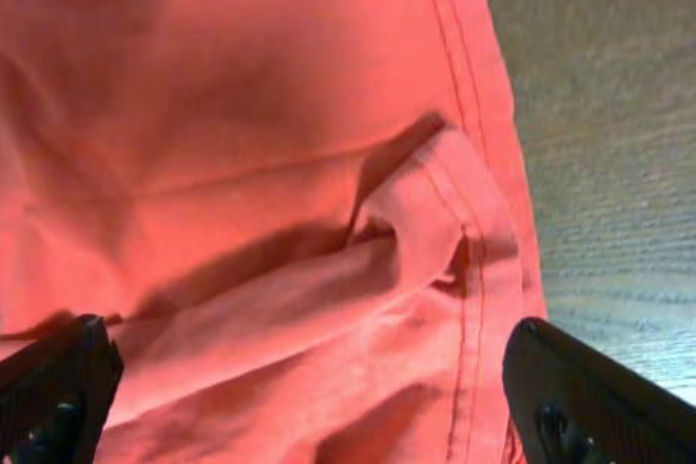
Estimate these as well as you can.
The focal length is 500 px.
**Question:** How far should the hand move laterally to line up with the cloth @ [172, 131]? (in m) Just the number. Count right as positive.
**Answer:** -0.060

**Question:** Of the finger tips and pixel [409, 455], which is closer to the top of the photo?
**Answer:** the finger tips

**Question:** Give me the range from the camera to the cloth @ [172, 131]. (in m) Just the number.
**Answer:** 0.214

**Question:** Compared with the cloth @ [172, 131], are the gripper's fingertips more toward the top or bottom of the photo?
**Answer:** bottom

